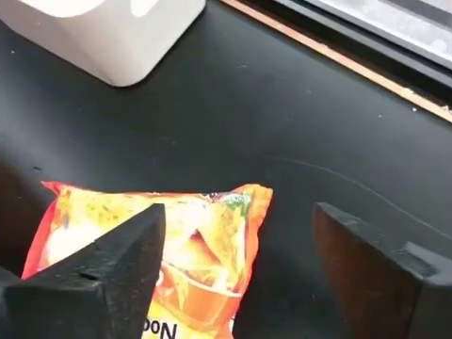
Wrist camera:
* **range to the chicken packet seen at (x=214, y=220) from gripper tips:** 0.061 metres
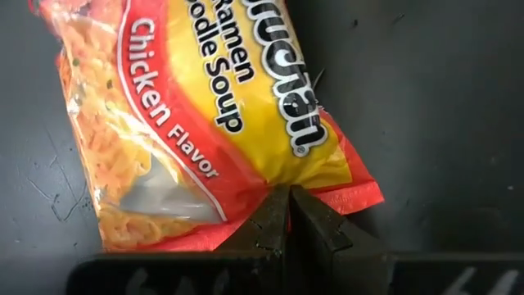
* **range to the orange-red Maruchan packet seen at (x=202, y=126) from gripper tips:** 0.045 metres
